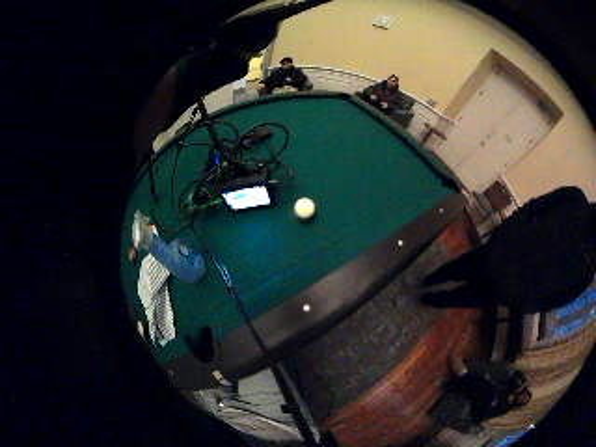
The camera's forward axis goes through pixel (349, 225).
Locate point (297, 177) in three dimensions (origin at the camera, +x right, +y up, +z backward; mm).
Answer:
(-161, 146, -438)

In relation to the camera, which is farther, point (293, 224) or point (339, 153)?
point (339, 153)

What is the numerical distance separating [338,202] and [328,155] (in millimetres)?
212

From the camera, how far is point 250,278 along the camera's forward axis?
11.09 inches

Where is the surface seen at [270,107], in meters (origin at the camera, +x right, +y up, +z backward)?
(-0.466, 0.703, -0.641)

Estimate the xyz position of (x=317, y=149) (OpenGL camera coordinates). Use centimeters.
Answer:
(-12.0, 28.4, -52.2)

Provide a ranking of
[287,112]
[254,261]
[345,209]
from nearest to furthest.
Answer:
[254,261] → [345,209] → [287,112]

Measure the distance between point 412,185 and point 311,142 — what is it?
43.7 cm

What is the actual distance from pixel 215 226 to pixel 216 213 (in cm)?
4.1

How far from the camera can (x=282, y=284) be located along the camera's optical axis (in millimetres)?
283

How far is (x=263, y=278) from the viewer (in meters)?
0.292

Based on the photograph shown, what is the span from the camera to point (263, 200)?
34.1cm

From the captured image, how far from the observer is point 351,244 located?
0.381 m

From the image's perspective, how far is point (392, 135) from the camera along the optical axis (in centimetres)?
76.3

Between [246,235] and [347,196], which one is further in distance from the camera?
[347,196]

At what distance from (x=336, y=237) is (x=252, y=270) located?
0.222m

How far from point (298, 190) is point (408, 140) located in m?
0.653

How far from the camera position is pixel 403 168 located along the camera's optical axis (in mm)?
613

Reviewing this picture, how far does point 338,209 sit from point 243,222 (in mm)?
262

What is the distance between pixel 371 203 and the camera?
468 mm

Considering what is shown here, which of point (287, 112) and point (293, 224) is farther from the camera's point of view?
point (287, 112)

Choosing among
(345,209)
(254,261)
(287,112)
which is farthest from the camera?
(287,112)

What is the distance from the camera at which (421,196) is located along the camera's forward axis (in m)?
0.556
